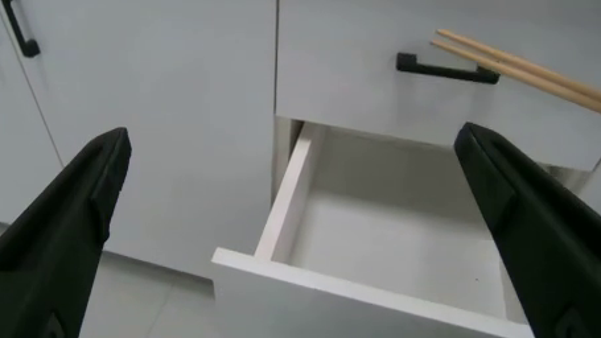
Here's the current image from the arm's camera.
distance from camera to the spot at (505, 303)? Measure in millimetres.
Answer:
roughly 591 mm
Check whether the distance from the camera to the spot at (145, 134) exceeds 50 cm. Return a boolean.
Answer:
true
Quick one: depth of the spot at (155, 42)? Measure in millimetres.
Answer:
roughly 530 mm
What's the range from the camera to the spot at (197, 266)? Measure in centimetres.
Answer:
roughly 82.2 cm
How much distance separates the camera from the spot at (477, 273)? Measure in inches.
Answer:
roughly 24.5 in
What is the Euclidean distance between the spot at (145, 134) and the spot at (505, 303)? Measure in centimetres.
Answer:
roughly 54.8 cm
